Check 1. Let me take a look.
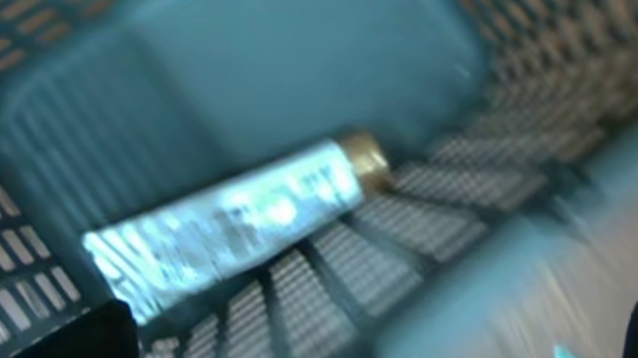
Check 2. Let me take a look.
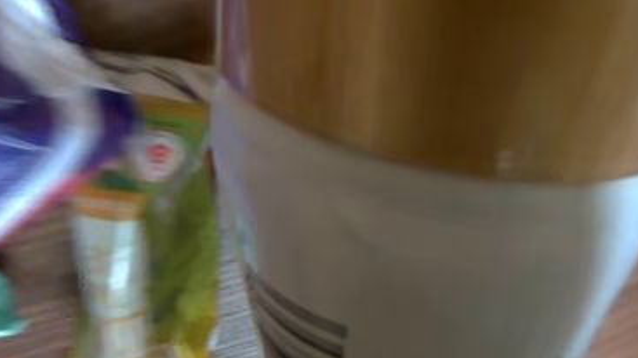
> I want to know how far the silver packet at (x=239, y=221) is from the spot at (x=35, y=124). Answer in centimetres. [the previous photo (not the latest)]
Approximately 18.0 centimetres.
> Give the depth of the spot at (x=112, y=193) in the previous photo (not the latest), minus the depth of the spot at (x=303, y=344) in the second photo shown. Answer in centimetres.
38.4 centimetres.
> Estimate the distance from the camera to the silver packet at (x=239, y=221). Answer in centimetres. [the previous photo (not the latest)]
Approximately 41.3 centimetres.
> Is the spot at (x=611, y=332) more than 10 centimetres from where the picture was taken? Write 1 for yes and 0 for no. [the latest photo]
1
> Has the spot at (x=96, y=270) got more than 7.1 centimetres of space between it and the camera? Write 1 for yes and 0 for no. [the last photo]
1
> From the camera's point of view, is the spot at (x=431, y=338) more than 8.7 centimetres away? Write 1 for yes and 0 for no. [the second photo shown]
0
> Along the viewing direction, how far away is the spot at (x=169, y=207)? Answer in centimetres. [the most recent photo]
Approximately 18.8 centimetres.
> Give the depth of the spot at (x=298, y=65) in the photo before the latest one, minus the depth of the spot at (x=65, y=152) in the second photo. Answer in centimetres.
33.9 centimetres.
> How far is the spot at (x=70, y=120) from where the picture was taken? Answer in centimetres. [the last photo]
Approximately 12.5 centimetres.
